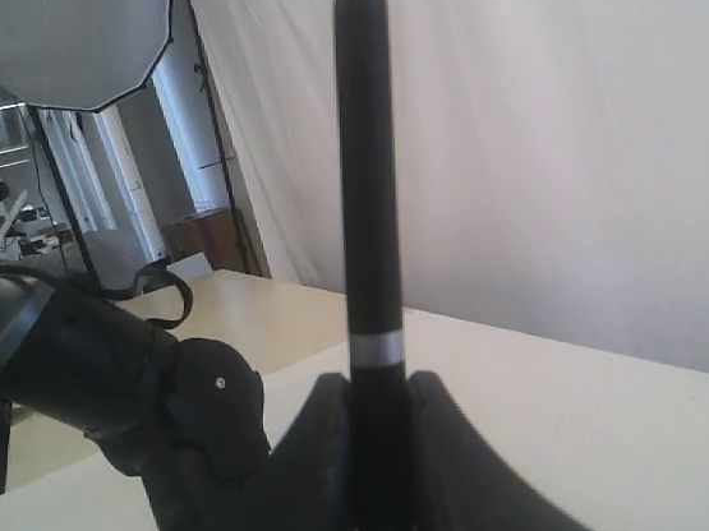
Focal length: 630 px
(1) How far back from the lens is pixel 33,35? (in m) Tell me briefly.
Solution: Estimated at 2.24 m.
(2) Along the camera's optical axis, how much farther is pixel 184,225 than pixel 470,226? (in m) Answer in a sentence.
Solution: It's 2.28 m deeper.
(3) Along the viewing direction, how far away is pixel 452,102? (in m) Answer in a sentence.
Solution: The camera is 1.03 m from pixel 452,102.
